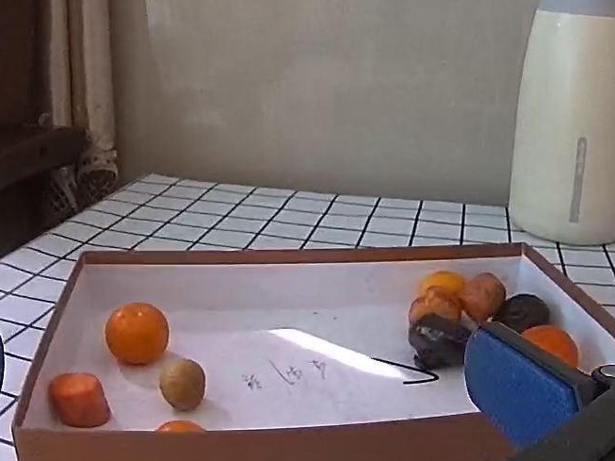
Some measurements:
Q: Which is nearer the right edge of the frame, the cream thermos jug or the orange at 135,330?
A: The cream thermos jug.
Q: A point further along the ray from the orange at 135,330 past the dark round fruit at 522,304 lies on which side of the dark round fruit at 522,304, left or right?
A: Right.
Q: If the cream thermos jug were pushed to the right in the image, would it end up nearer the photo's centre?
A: No.
